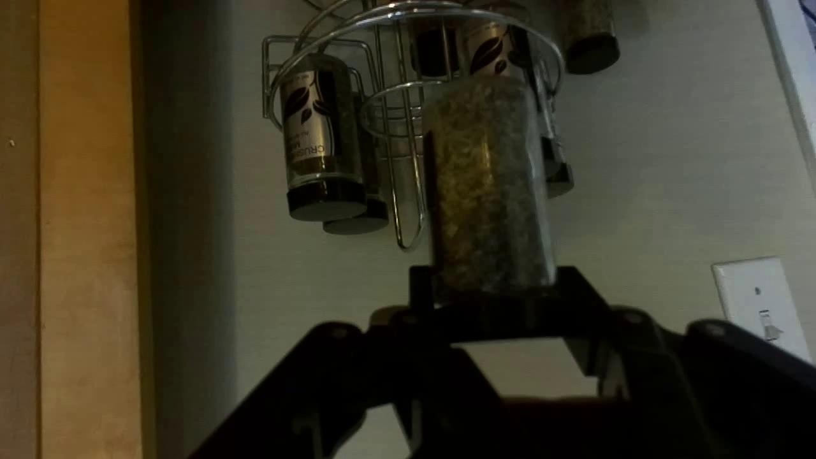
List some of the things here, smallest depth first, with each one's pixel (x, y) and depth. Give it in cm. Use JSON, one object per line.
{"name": "wooden cabinet", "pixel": [76, 381], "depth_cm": 23.1}
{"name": "white light switch", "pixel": [755, 295], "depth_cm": 40.4}

